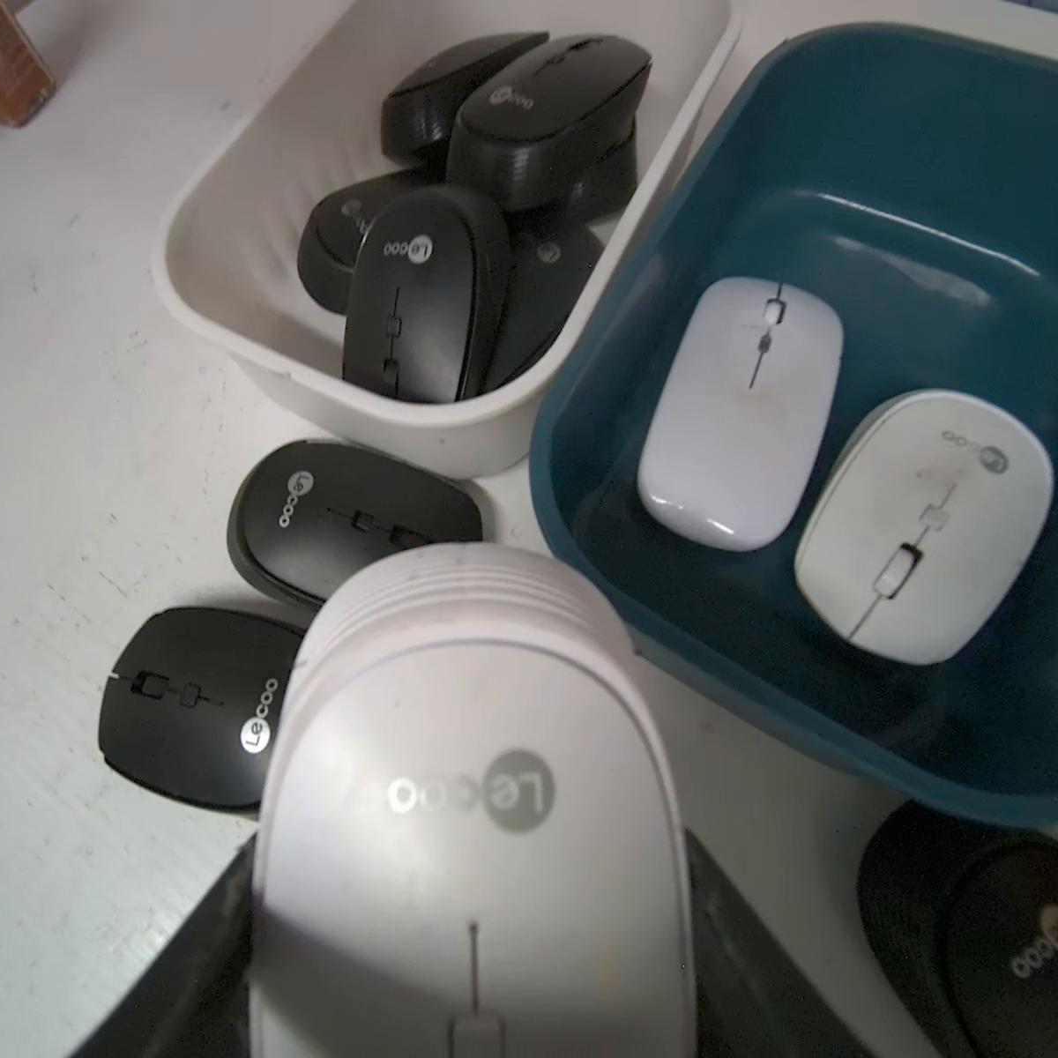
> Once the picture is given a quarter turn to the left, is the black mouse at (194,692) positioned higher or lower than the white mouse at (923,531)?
lower
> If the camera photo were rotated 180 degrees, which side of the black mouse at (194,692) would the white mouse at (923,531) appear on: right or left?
left
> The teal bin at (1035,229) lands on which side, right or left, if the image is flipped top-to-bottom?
right
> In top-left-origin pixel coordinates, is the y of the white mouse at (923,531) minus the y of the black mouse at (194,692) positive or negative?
negative
